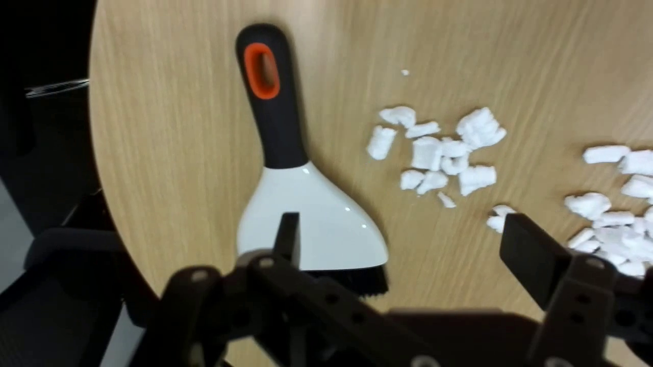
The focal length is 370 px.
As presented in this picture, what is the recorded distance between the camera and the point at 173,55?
28.3 centimetres

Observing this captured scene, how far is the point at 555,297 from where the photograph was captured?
9.3 centimetres

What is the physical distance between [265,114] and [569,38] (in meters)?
0.213

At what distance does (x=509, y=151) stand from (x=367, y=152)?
0.377 ft

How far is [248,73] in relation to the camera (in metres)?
0.260

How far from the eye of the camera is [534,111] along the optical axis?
28.2 centimetres

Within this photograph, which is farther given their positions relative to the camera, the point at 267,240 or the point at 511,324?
the point at 267,240

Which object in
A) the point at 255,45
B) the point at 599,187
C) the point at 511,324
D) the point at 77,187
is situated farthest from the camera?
the point at 77,187

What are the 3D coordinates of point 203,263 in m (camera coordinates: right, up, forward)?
(-0.145, -0.092, 0.432)

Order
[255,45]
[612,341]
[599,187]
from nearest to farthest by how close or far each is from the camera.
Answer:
[255,45]
[599,187]
[612,341]

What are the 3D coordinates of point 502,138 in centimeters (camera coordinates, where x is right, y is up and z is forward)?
(13.7, 3.6, 29.8)

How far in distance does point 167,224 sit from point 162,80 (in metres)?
0.166

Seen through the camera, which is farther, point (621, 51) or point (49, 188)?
point (49, 188)

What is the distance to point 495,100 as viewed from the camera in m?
0.279

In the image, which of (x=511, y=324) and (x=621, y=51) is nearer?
(x=511, y=324)

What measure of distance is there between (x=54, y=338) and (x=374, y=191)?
717 millimetres

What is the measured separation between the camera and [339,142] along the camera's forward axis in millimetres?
315

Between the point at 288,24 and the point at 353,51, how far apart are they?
0.049 meters

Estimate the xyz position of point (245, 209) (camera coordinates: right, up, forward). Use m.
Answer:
(-0.078, -0.024, 0.348)

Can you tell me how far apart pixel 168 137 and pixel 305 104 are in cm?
12.8

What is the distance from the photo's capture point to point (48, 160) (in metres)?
1.301

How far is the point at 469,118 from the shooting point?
283 millimetres

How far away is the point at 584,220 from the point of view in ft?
1.116
